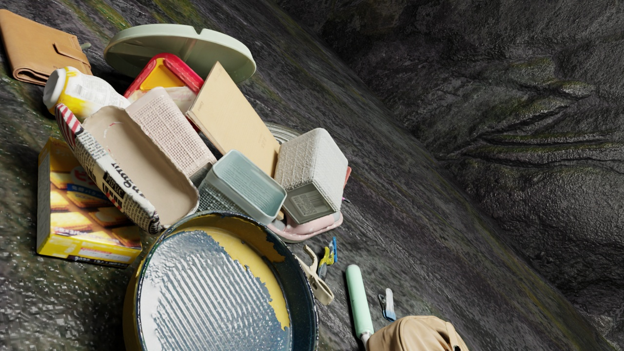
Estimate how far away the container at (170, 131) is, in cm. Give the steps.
Opposite edges: (141, 96), (209, 170)
Real size ~ 12.5 cm
Size in the image = sqrt((209 - 141)**2 + (170 - 96)**2) = 100 px
Focal length ~ 450 px
Depth = focal length * real size / size in the image = 450 * 12.5 / 100 = 56.2 cm
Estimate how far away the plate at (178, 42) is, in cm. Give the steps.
Opposite edges: (104, 51), (253, 58)
Real size ~ 23.7 cm
Size in the image = sqrt((253 - 104)**2 + (58 - 51)**2) = 149 px
Depth = focal length * real size / size in the image = 450 * 23.7 / 149 = 71.6 cm
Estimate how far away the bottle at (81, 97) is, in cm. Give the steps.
Opposite edges: (50, 75), (128, 106)
Real size ~ 10.7 cm
Size in the image = sqrt((128 - 50)**2 + (106 - 75)**2) = 84 px
Depth = focal length * real size / size in the image = 450 * 10.7 / 84 = 57.3 cm
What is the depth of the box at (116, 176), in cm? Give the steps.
Opposite edges: (54, 108), (160, 231)
Real size ~ 16.5 cm
Size in the image = sqrt((160 - 54)**2 + (231 - 108)**2) = 162 px
Depth = focal length * real size / size in the image = 450 * 16.5 / 162 = 45.8 cm
